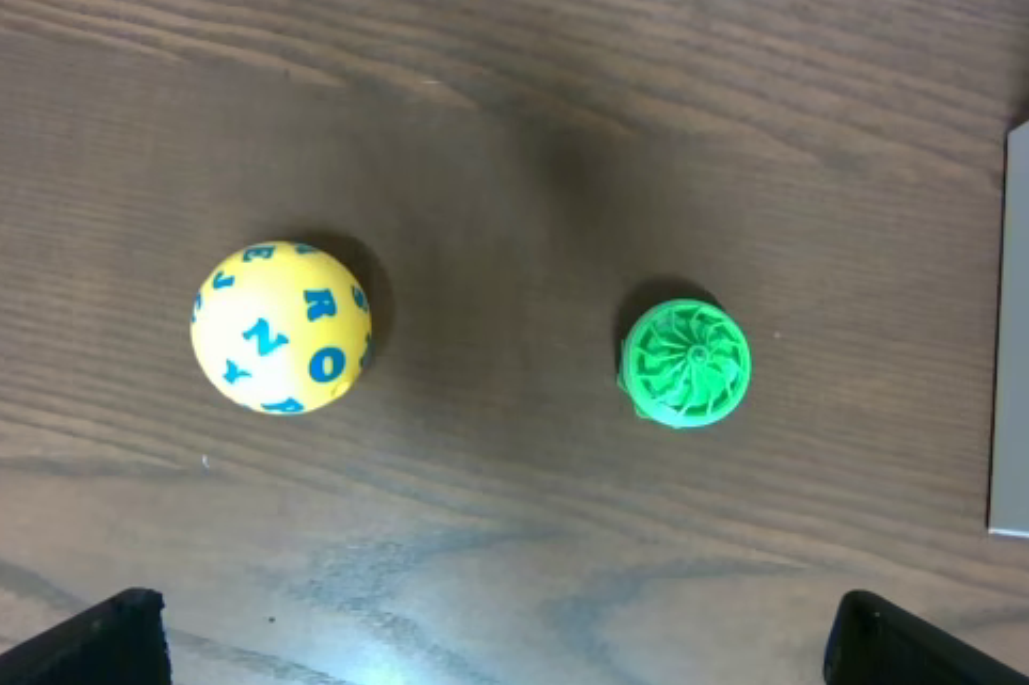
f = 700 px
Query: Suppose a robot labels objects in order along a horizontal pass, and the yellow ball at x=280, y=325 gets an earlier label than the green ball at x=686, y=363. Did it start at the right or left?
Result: left
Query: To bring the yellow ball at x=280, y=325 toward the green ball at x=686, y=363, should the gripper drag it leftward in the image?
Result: no
